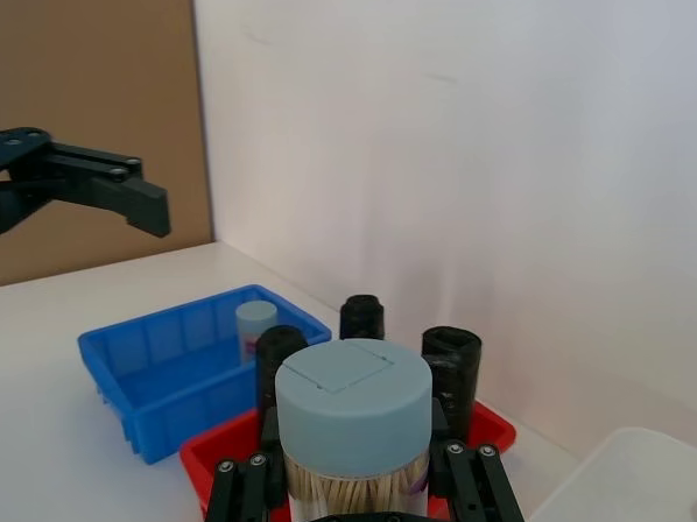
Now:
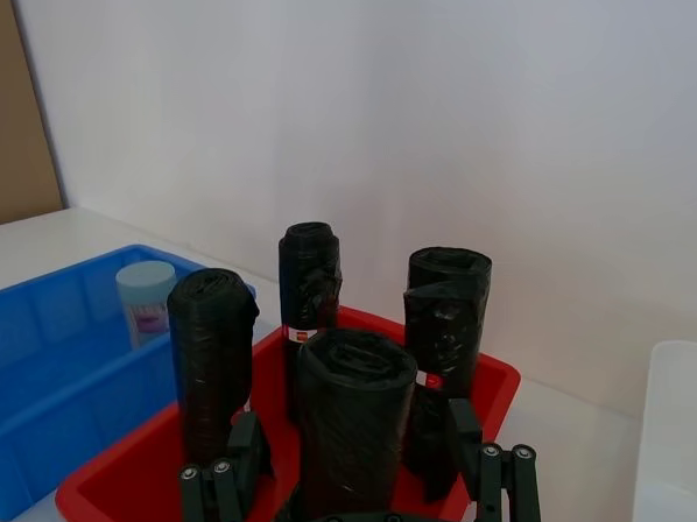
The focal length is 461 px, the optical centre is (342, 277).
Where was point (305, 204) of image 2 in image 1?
[385, 266]
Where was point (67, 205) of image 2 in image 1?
[214, 239]
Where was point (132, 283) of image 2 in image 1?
[245, 317]
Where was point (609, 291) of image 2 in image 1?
[620, 377]
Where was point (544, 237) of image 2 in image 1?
[567, 322]
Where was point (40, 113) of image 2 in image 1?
[204, 170]
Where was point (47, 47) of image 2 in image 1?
[215, 124]
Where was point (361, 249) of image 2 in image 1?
[425, 308]
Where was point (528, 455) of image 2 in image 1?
on the gripper
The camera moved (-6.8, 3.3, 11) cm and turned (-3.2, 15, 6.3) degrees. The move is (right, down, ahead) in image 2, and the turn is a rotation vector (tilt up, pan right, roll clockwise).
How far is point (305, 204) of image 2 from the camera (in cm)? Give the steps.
In image 1: (385, 266)
Lens distortion: small
Without the rotation = (385, 266) rotated by (3.2, -15, -6.3) degrees = (261, 242)
Disparity in x = 261 - 305 = -44 px
Pixels from centre = 261 - 342 = -81 px
Depth = (focal length * move right - pixels from centre * move ahead) / disparity = (461 * (-6.8) - (-81) * 11) / (-44) = (-3134.8 - (-891)) / (-44) = -2243.8 / (-44) = 51.0 cm
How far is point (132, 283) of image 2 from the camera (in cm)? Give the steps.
In image 1: (245, 317)
Lens distortion: small
Without the rotation = (245, 317) rotated by (3.2, -15, -6.3) degrees = (113, 312)
Disparity in y = 312 - 283 = 29 px
Pixels from centre = 312 - 277 = 35 px
Depth = (focal length * move down - pixels from centre * move ahead) / disparity = (461 * 3.3 - 35 * 11) / 29 = (1521.3 - 385) / 29 = 1136.3 / 29 = 39.2 cm
